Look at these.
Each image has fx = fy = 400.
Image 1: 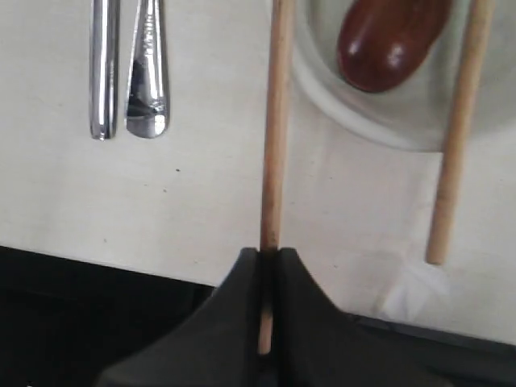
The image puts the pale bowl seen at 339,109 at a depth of 14cm.
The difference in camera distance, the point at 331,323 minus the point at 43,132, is -12cm.
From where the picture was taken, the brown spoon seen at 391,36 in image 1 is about 16cm away.
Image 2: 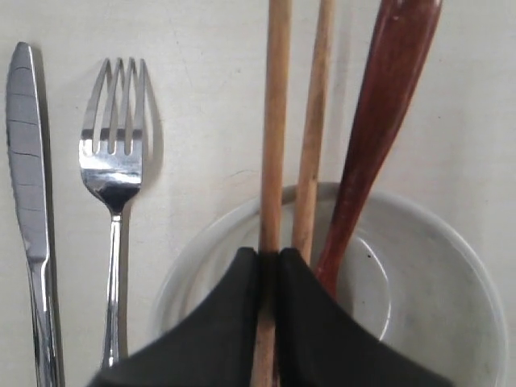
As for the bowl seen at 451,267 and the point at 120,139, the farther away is the point at 120,139.
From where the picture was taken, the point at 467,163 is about 19cm away.
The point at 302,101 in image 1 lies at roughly 19cm from the camera.
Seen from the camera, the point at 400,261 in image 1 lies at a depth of 21cm.
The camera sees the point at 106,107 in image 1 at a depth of 19cm.
